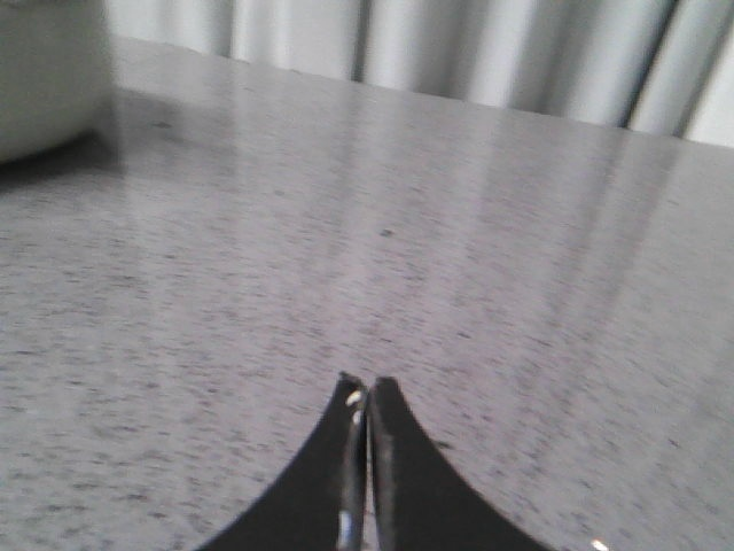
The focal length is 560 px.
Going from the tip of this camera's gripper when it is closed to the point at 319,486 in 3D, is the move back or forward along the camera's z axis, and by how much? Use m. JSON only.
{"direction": "back", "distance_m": 0.041}

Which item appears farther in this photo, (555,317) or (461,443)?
(555,317)

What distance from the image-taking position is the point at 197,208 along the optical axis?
0.322 m

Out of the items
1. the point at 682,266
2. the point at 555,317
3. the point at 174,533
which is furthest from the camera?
the point at 682,266

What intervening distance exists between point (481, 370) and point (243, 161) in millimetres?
238

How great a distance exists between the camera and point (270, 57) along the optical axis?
0.651m

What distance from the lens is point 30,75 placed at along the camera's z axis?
1.012 feet

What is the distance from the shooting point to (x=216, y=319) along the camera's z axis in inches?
9.34

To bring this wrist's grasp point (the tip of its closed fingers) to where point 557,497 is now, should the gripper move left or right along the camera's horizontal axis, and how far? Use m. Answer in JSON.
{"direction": "right", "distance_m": 0.059}

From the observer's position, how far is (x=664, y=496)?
188 millimetres

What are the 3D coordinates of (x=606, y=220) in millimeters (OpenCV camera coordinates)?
(157, -28, 377)

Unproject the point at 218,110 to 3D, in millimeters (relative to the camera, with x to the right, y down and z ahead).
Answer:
(-131, -130, 481)

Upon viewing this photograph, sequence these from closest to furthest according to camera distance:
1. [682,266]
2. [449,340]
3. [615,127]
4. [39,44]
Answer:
[449,340] → [39,44] → [682,266] → [615,127]

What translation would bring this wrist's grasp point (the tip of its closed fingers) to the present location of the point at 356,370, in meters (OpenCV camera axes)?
(-0.007, 0.010, 0.104)

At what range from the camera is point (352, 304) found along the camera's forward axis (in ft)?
0.848

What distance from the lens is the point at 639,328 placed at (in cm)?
27.0

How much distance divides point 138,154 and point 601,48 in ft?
1.528

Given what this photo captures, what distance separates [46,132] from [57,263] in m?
0.114

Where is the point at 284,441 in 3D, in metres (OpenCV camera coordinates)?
(-0.029, 0.059, 0.188)

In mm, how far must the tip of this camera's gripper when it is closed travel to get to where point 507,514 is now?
84

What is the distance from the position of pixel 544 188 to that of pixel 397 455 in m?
0.362

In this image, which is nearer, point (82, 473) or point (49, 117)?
point (82, 473)

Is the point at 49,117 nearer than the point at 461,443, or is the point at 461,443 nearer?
the point at 461,443

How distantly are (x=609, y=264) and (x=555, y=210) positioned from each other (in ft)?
0.229

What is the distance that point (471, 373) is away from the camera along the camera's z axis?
0.228 metres

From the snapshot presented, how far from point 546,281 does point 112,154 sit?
0.287 metres

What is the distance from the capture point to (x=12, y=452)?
172 mm
